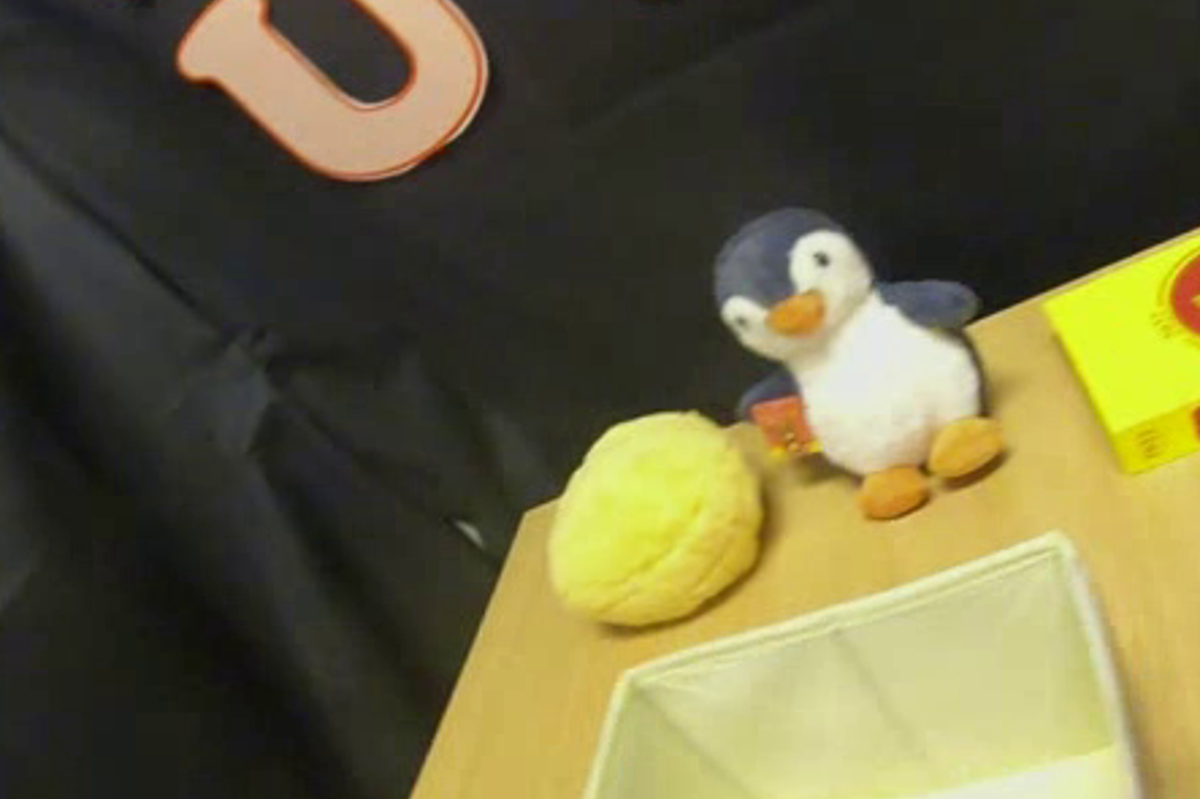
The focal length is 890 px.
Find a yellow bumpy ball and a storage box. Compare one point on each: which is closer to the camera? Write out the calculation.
Yellow bumpy ball: pixel (656, 518), depth ≈ 57.6 cm
Storage box: pixel (884, 735), depth ≈ 34.2 cm
Compare the depths: 34.2 < 57.6
Answer: storage box
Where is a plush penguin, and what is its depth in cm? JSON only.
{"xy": [862, 334], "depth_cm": 51.6}
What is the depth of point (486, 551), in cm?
118.5
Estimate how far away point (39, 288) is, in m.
0.91
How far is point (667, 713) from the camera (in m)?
0.36
